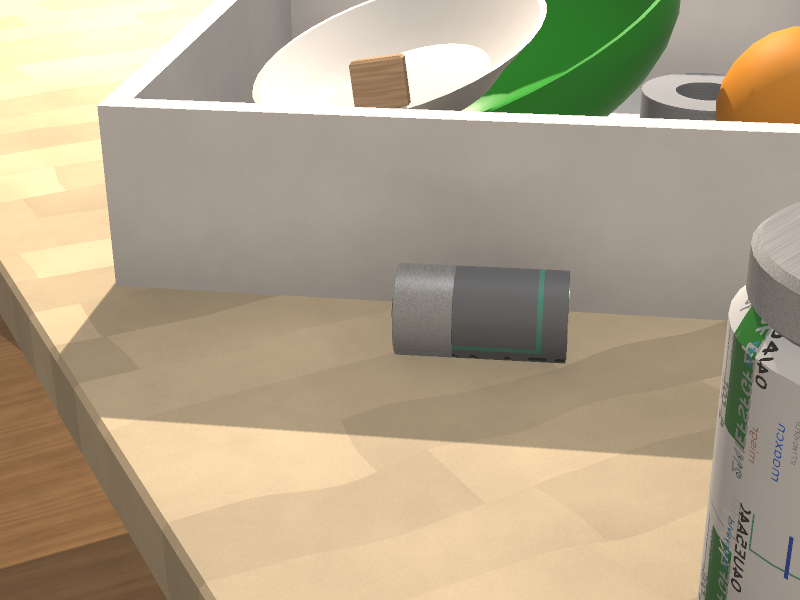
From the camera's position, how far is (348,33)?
690 mm

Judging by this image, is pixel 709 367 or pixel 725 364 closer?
pixel 725 364

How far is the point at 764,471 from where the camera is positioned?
30.6cm

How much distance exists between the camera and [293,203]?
525 mm

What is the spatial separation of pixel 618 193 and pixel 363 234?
98 mm

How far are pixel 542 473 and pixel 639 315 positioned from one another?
12.0 cm

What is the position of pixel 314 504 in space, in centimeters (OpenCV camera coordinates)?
(-2.6, 6.1, 41.1)

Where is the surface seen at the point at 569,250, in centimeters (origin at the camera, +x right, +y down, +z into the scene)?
(6.4, -1.9, 51.7)

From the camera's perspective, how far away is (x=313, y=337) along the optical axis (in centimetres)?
50.9

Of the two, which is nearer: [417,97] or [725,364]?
[725,364]

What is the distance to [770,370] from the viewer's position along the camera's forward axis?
0.974 feet

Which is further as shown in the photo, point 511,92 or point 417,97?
point 511,92

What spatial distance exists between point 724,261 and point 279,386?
171 mm

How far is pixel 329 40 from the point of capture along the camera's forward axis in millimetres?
687

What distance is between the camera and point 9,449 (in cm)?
169.3

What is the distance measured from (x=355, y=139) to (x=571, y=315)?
10.6cm

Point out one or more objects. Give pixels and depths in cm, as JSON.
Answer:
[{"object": "plate", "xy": [415, 31], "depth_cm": 68.6}]

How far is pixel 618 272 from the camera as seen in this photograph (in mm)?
518
